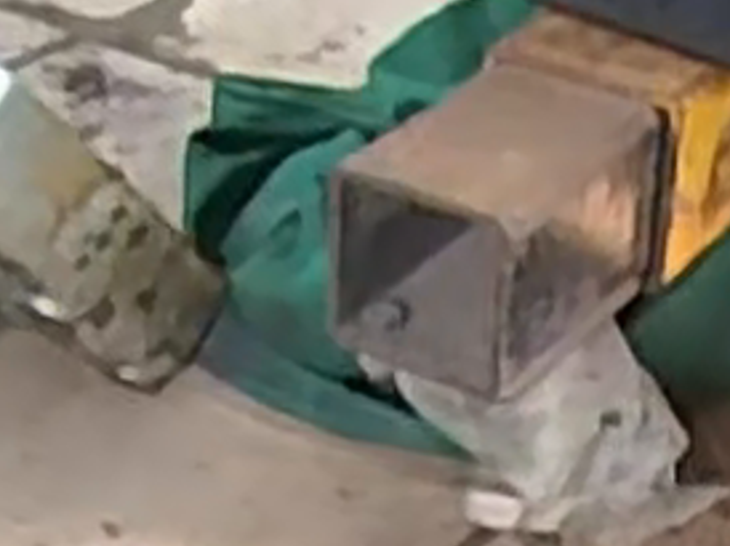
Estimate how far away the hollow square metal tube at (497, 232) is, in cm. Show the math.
Edges: (497, 67), (497, 400)
Actual size ≈ 10.5 cm
Size in the image = 400 - 67 = 333 px
Focal length ≈ 2030 px
Depth = focal length × actual size / size in the image = 2030 × 10.5 / 333 = 64.0 cm
